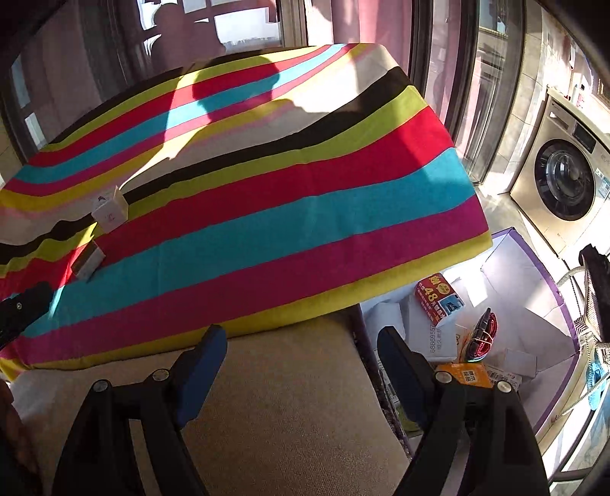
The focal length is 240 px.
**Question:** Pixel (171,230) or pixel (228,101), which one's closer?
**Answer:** Pixel (171,230)

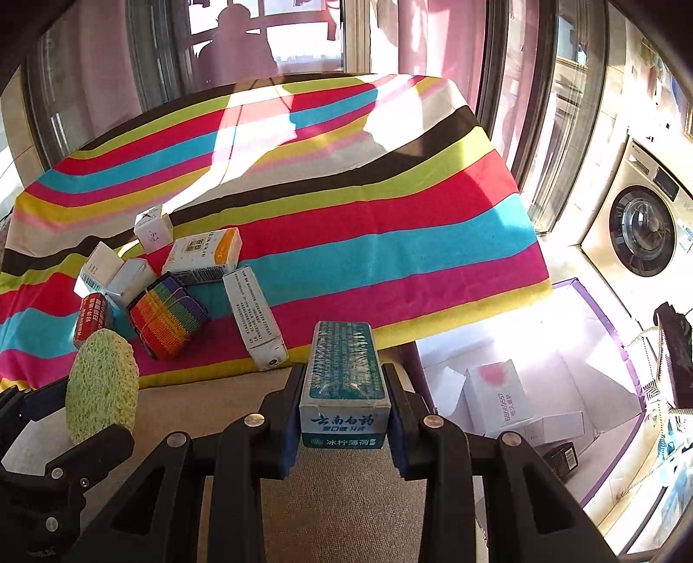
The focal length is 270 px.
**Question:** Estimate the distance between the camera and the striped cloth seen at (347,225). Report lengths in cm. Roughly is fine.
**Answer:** 27 cm

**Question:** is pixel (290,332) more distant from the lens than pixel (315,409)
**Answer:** Yes

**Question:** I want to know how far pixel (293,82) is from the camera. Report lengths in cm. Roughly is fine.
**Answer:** 44 cm

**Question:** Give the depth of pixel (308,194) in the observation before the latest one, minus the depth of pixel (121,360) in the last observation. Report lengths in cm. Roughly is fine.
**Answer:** 14 cm

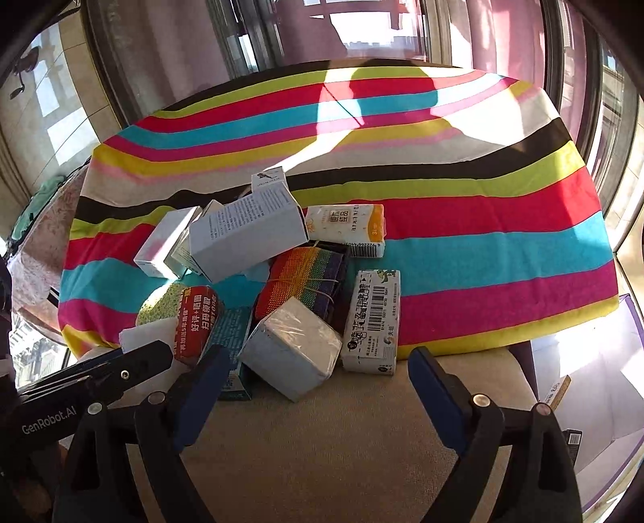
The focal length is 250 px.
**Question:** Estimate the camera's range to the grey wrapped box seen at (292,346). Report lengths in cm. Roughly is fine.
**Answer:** 12 cm

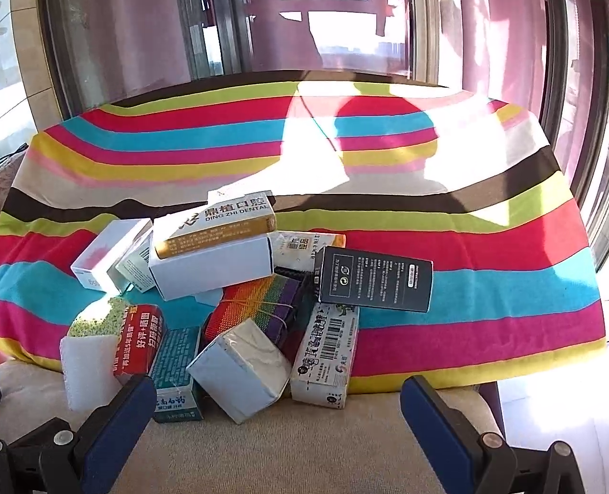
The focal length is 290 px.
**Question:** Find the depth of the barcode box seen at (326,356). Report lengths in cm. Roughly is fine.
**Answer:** 17 cm

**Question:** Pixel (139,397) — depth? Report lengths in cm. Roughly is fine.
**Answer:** 8 cm

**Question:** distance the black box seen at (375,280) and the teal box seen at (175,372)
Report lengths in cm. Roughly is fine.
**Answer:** 14 cm

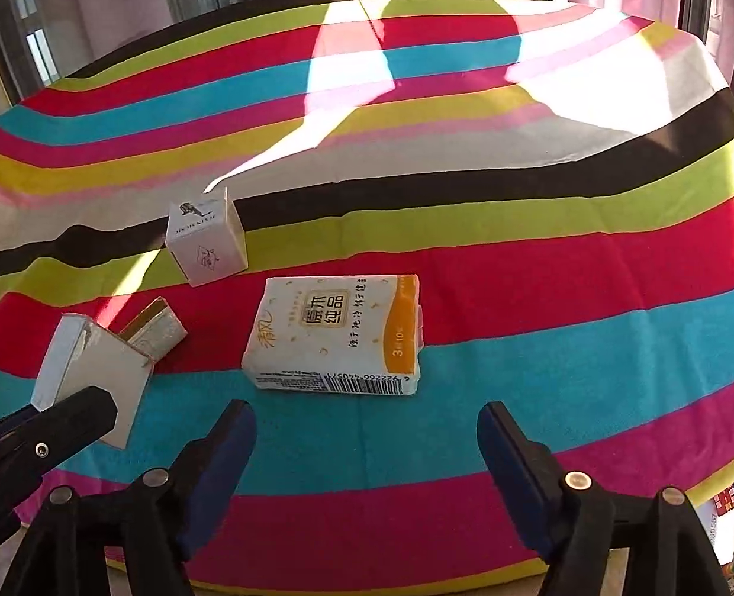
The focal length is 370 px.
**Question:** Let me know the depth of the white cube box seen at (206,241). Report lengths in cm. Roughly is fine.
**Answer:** 19 cm

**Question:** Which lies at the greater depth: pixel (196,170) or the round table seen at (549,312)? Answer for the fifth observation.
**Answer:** Pixel (196,170)

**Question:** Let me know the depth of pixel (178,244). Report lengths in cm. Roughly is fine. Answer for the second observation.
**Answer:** 23 cm

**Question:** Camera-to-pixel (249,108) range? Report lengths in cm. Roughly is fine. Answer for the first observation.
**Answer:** 36 cm

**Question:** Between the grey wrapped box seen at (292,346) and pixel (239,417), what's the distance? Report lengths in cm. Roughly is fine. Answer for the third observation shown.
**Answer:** 6 cm

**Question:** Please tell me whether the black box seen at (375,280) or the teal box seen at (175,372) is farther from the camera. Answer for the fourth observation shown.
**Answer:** The black box

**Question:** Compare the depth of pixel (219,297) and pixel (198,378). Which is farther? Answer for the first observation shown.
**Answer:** Pixel (219,297)

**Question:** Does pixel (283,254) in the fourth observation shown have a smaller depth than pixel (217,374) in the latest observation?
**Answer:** No

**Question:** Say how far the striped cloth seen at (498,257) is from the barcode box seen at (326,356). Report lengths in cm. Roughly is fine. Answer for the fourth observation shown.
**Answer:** 24 cm

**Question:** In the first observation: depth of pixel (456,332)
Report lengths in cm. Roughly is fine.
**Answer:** 27 cm

